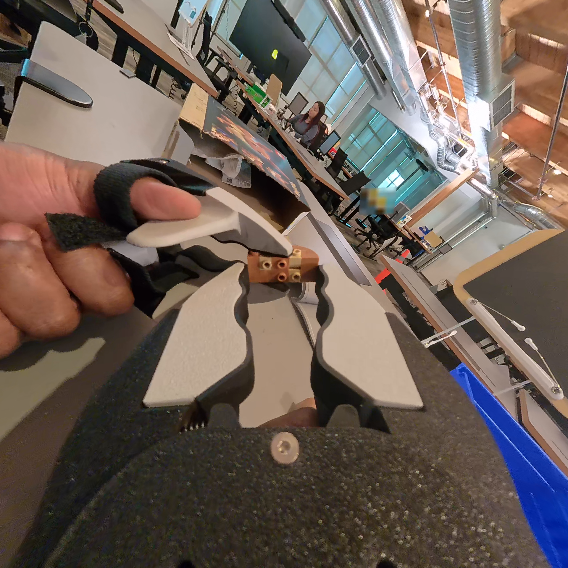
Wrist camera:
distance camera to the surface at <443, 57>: 420.6 centimeters.
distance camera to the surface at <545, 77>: 328.6 centimeters.
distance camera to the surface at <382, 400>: 6.3 centimeters.
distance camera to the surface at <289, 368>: 27.1 centimeters.
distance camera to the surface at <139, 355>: 7.3 centimeters.
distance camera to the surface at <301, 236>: 57.2 centimeters.
